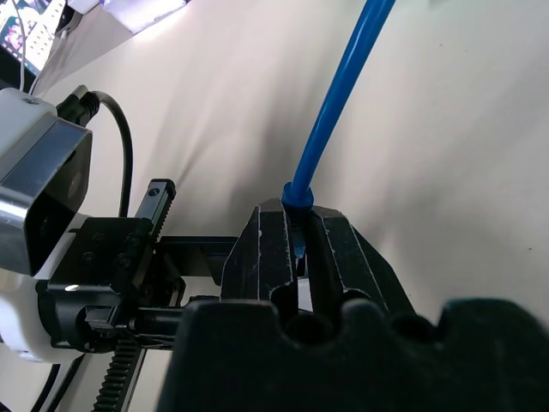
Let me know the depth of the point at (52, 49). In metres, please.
I'd say 0.626 m.
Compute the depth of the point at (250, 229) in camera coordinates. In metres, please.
0.085 m from the camera.
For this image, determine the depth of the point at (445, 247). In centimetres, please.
Depth: 12.1 cm.
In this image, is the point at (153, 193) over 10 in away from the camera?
No
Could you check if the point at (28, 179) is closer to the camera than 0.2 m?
Yes
